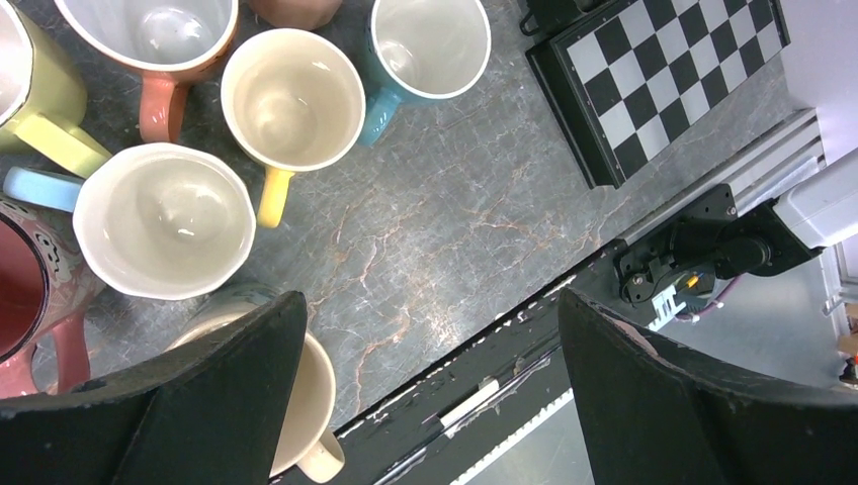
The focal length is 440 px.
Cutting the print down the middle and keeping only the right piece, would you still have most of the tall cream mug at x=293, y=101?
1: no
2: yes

1

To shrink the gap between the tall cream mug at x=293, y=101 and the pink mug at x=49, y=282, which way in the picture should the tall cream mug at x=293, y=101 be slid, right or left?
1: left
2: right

1

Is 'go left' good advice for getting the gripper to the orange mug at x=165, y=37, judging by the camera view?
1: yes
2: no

1

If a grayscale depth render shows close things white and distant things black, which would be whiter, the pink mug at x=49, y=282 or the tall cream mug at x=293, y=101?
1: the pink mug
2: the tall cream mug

1

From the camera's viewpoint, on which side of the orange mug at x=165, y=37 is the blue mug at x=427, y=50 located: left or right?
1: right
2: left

1

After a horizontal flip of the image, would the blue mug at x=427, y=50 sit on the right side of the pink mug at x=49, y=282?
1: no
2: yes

1

